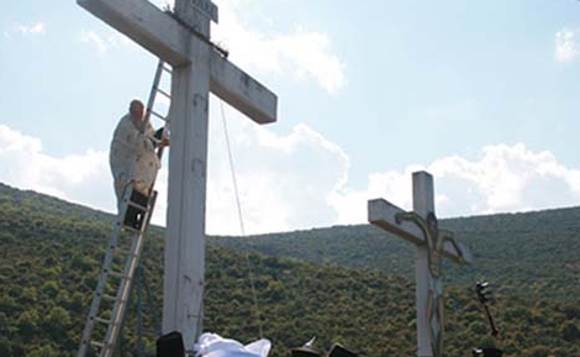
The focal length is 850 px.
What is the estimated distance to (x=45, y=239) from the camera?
3611 centimetres

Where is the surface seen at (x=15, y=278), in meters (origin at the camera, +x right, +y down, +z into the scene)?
(-10.08, 3.67, 30.54)

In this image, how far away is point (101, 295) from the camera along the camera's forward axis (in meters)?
7.09

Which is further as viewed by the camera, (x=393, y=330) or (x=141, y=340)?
(x=393, y=330)

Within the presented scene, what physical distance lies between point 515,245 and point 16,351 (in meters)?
28.5

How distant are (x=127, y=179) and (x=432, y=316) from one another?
575cm

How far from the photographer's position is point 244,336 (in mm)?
21513

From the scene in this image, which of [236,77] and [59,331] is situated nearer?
[236,77]

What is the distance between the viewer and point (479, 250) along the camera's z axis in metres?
43.7

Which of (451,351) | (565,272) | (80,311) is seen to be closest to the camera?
(451,351)

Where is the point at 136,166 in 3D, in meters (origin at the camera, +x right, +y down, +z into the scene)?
(-1.37, -0.11, 7.48)

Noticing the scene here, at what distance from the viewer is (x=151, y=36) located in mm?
7028

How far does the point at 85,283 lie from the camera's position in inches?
1195

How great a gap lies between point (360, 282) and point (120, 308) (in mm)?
26915

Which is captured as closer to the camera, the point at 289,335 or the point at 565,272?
the point at 289,335

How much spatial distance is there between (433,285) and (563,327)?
18.4 metres

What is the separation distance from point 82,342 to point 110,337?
286 mm

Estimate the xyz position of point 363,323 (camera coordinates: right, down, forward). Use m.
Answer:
(2.39, 4.71, 27.58)

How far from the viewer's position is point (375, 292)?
32023mm

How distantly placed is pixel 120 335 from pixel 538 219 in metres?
45.8

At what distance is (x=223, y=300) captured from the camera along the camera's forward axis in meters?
24.5

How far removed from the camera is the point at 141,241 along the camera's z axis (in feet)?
24.5

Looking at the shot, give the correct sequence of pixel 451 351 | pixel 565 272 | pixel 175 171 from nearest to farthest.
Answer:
1. pixel 175 171
2. pixel 451 351
3. pixel 565 272
